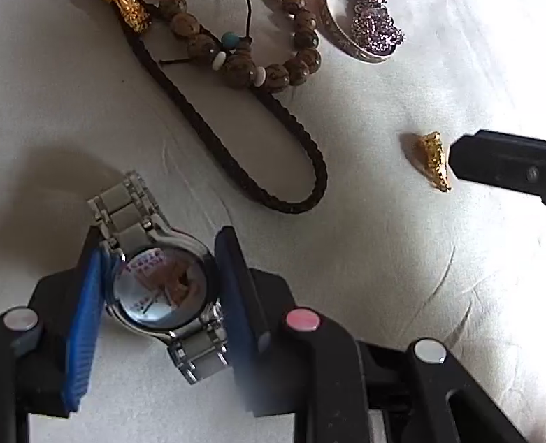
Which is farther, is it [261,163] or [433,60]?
[433,60]

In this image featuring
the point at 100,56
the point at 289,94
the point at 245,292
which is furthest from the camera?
the point at 289,94

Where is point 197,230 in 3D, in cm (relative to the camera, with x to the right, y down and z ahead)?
(-2.5, 0.3, 14.4)

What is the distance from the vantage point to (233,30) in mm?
170

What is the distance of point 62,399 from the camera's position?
64mm

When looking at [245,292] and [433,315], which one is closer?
[245,292]

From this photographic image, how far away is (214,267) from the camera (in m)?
0.11

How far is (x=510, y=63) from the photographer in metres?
0.27

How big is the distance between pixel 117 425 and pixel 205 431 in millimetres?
29

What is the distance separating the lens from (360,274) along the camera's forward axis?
169 millimetres

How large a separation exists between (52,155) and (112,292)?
0.183 feet

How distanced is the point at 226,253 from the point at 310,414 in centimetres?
5.3

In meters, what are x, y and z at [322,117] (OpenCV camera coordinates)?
(0.022, -0.043, 0.179)

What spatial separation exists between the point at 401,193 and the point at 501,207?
3.21 inches

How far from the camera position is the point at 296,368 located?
3.13 inches

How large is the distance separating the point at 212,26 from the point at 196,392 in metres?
0.14

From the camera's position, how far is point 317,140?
0.572ft

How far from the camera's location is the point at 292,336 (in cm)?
8.3

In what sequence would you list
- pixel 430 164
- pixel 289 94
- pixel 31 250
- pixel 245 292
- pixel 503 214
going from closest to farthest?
pixel 245 292, pixel 31 250, pixel 289 94, pixel 430 164, pixel 503 214

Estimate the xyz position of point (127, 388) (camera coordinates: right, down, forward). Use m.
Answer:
(-0.042, 0.055, 0.124)

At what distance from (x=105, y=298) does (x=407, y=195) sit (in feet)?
0.45

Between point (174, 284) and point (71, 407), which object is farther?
point (174, 284)

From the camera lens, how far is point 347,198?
174mm
